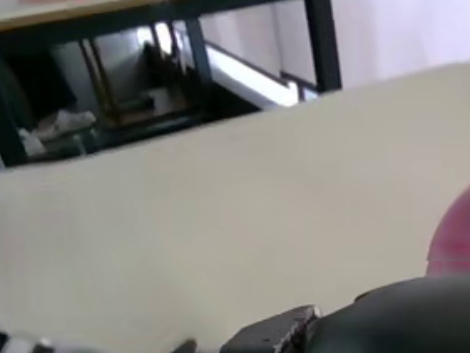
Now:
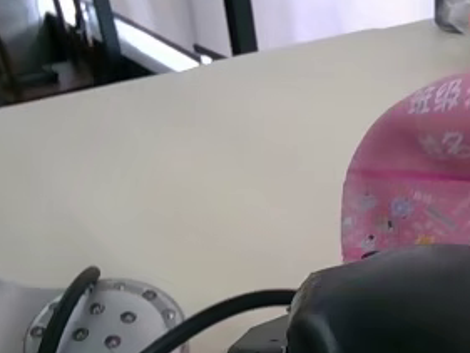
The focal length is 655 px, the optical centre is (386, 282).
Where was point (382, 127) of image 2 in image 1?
[468, 203]
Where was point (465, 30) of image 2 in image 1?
out of view
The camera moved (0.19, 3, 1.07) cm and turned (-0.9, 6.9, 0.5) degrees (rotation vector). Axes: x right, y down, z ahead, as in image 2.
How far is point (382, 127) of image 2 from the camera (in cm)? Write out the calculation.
Match in image 1: (468, 203)
Lens distortion: small
Without the rotation = (468, 203) rotated by (0.9, -6.9, -0.5) degrees = (388, 193)
Parallax in y = 193 − 127 = 66 px
Pixels from centre = 193 − 282 = -89 px
Depth = (focal length × move down − pixels from centre × move ahead) / parallax = (655 × 3 − (-89) × 1.07) / 66 = (1965 − (-95.23)) / 66 = 2060.23 / 66 = 31.2 cm
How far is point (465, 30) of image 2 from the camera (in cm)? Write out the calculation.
Match in image 1: out of view, so can't triangulate
Estimated depth ≈ 83.5 cm
